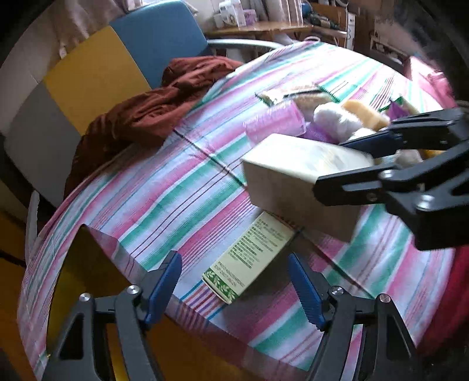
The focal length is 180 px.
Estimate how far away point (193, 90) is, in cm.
27.3
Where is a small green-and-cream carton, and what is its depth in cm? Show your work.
Pixel: (249, 258)
Edge pixels: (234, 242), (264, 271)
Span in the image = √((264 − 234)² + (271 − 242)²) = 42 px
Physical span ≈ 3.2 cm
Depth = focal length × physical span ÷ span in the image = 180 × 3.2 ÷ 42 = 13.7 cm
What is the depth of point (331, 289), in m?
0.070
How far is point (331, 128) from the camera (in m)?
0.163
